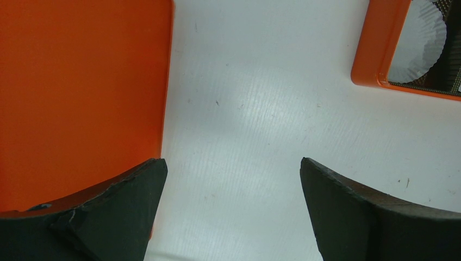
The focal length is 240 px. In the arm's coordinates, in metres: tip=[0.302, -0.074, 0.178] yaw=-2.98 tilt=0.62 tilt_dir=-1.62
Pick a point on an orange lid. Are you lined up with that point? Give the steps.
Orange lid: pixel (85, 48)
Spot straight below the gripper: (214, 114)
Error right in the image ≈ -0.142 m
Error up in the image ≈ 0.078 m
Image right, in the arm's axes = (cos(yaw), sin(yaw)) = (cos(-2.98), sin(-2.98)) = (-0.987, -0.161)
Image up, in the arm's axes = (-sin(yaw), cos(yaw)) = (0.161, -0.987)
Move = error right × image right + error up × image up = -0.142 × (-0.987, -0.161) + 0.078 × (0.161, -0.987) = (0.153, -0.054) m
Goal = tip + move = (0.302, -0.074) + (0.153, -0.054) = (0.455, -0.128) m
Distance to move = √(0.153² + (-0.054)²) = 0.162 m
Lined up (within 0.02 m)? 0.162 ≥ 0.02, so no
